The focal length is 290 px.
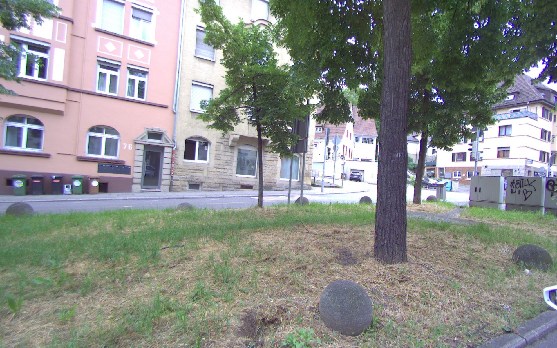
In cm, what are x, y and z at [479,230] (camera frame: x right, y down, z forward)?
(417, 110, 601)

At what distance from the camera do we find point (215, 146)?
59.2ft

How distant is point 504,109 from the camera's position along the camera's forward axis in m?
43.8

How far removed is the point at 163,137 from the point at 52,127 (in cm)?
509

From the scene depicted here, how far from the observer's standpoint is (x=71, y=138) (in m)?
14.4

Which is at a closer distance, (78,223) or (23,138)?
(78,223)

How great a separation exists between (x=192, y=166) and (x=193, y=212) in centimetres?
1136

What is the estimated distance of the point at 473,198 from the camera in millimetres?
12600

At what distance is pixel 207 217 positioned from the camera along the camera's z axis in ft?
21.4

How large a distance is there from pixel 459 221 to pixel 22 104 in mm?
18317

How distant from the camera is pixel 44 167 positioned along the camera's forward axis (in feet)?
45.7

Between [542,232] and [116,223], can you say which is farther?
[542,232]

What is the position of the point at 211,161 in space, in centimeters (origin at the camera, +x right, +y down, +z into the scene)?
(-433, -90, 1797)

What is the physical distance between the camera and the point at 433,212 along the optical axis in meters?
9.77

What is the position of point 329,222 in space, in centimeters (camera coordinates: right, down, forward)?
(106, 97, 617)

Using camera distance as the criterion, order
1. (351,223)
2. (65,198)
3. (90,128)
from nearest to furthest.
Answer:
(351,223) → (65,198) → (90,128)

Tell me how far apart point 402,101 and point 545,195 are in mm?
10475

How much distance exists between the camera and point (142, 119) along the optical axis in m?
16.0

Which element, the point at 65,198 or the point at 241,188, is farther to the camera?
the point at 241,188

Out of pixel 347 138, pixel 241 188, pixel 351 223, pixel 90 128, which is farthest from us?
pixel 347 138

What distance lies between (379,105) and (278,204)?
559 cm

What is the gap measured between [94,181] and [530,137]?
5174 centimetres

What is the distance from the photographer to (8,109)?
1319 centimetres
